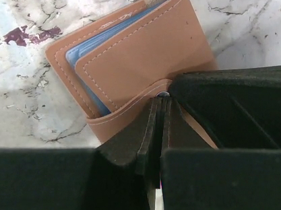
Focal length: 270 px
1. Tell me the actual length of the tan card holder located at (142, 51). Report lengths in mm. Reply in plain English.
In the real world, the longest dimension of the tan card holder located at (142, 51) is about 78 mm.
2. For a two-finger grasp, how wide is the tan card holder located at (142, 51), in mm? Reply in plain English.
The real-world width of the tan card holder located at (142, 51) is close to 49 mm.
